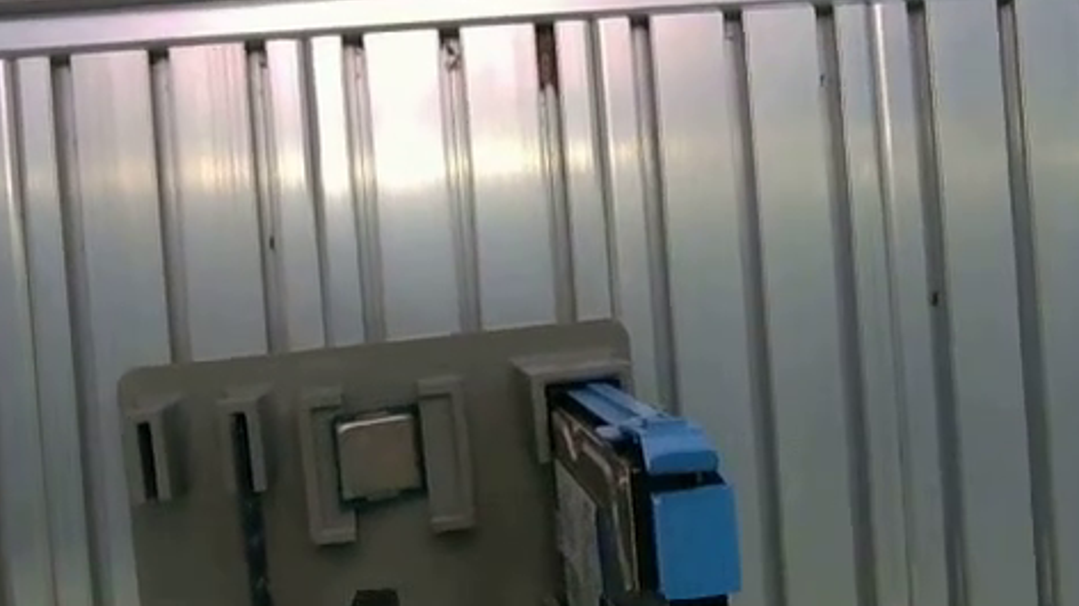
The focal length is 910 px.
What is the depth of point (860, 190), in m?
0.383
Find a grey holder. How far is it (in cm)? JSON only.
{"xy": [497, 371], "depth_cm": 36.6}
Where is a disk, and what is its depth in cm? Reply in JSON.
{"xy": [597, 520], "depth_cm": 25.9}
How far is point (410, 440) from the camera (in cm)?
35.9
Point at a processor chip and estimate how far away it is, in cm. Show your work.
Position in the image: (378, 458)
Edges: (374, 413), (382, 500)
Span in the image = √((382 − 374)² + (500 − 413)²) = 87 px
Physical span ≈ 3.4 cm
Distance = focal length × physical span / span in the image = 910 × 3.4 / 87 = 35.6 cm
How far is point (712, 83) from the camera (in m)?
0.381
